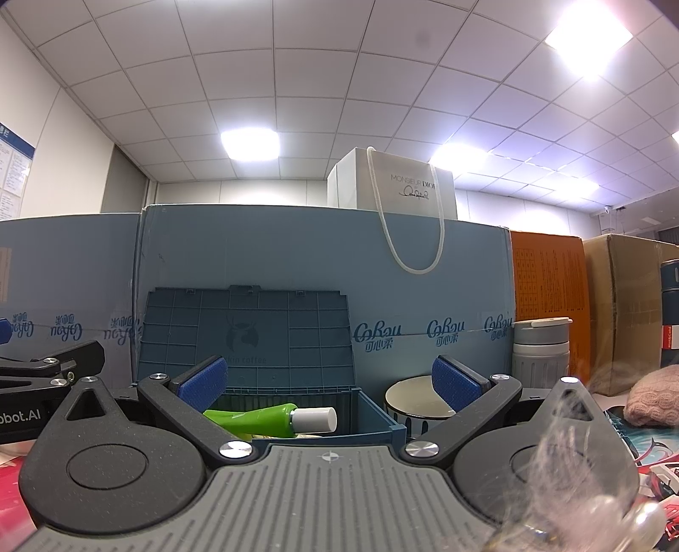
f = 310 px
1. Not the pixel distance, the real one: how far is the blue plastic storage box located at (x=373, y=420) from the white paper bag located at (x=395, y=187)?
Estimated: 284 mm.
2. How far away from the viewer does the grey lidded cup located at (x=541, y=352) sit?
314 mm or so.
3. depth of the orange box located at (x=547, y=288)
Close to 429 mm.
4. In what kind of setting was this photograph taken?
An indoor room with ceiling panel lights
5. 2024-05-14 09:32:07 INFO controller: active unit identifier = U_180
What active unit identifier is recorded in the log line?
U_180
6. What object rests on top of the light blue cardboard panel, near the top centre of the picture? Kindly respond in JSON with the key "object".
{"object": "white bag with a cord handle"}
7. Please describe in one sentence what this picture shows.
A robotic gripper with two dark jaws bearing blue pads faces an open blue crate containing a green bottle, with cardboard boxes, a white bag and other items around it in an indoor room.
